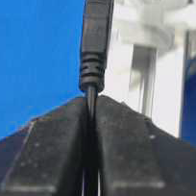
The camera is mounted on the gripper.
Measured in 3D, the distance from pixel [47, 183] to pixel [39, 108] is 5 inches.
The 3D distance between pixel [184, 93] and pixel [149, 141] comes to 5 inches.
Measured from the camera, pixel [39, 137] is 5 inches away.
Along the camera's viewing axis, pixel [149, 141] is 5 inches out.
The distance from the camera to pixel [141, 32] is 8 inches.
